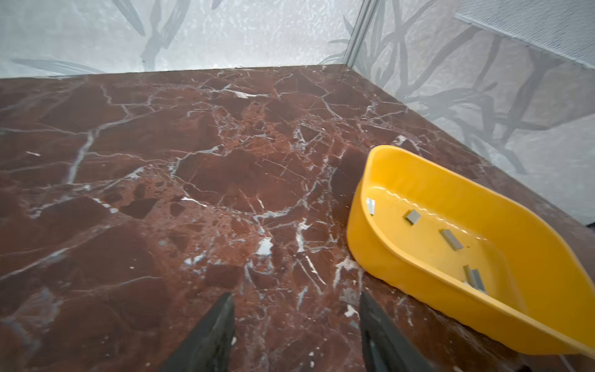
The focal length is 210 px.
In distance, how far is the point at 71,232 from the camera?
18.0 centimetres

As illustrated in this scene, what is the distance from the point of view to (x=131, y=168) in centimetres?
23.5

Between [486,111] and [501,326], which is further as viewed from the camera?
[486,111]

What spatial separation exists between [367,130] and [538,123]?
0.398 meters

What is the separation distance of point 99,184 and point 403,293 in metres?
0.332

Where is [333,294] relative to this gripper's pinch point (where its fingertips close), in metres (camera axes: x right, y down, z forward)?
(0.036, 0.048, 0.108)

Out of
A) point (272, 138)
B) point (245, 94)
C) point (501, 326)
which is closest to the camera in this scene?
point (501, 326)

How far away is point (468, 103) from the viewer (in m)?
0.547

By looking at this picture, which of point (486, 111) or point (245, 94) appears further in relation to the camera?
point (486, 111)

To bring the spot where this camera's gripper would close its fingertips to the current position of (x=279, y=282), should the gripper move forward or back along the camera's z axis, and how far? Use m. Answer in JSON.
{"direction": "forward", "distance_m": 0.103}

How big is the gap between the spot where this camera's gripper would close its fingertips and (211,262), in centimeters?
12.6

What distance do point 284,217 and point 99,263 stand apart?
0.545 feet

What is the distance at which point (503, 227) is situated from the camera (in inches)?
10.89

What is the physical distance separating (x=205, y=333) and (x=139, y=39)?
0.477 meters

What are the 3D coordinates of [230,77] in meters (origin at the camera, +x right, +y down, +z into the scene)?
(-0.136, -0.208, 0.432)

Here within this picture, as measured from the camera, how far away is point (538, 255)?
0.244 m

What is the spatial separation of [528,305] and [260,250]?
0.302 meters

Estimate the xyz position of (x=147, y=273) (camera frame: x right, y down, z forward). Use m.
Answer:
(-0.124, 0.069, 0.175)

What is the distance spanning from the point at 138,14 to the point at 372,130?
0.461 metres

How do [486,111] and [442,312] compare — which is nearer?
[442,312]

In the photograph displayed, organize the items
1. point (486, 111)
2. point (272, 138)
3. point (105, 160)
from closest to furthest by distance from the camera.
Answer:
1. point (105, 160)
2. point (272, 138)
3. point (486, 111)

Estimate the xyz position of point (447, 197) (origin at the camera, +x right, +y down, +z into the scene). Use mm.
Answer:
(209, 16, 290)

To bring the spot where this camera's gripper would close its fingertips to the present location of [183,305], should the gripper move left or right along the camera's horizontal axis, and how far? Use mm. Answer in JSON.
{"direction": "left", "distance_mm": 90}

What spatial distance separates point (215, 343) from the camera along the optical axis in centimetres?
7.5

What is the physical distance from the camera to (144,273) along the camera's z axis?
17.4 centimetres

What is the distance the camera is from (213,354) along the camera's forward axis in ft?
0.244

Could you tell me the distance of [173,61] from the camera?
1.357 ft
